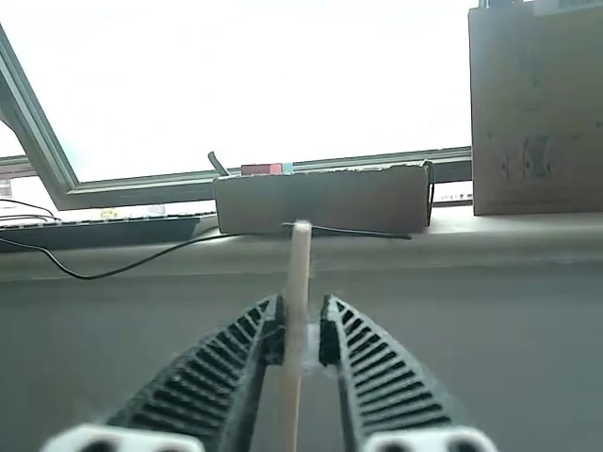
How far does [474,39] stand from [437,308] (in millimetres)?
232

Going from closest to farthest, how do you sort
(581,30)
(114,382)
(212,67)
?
(581,30) → (114,382) → (212,67)

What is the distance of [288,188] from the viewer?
0.34 meters

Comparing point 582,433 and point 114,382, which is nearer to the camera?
point 582,433

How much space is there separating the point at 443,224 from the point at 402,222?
5.4 centimetres

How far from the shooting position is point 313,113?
0.69 m

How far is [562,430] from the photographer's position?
366 mm

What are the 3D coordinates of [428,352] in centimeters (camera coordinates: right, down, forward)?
(10.4, 11.3, 38.2)

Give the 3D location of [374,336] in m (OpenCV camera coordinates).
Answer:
(0.016, 0.028, 0.108)

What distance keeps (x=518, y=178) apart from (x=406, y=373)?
13.01 inches

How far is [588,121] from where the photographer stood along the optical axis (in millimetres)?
348

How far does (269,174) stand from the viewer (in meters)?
0.35

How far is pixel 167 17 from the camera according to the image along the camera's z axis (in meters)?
0.63

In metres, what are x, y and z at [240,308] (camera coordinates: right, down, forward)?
(-0.071, 0.081, 0.420)

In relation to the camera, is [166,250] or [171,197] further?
[171,197]

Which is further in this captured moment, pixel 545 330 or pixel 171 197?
pixel 171 197

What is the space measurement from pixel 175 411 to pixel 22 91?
0.84m

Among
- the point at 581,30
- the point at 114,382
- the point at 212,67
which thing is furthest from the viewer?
the point at 212,67

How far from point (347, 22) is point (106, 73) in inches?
15.78

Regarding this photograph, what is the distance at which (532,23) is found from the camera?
13.55 inches

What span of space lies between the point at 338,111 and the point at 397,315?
39.8 cm

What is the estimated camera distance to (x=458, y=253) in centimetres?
34.1

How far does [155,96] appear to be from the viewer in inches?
27.97
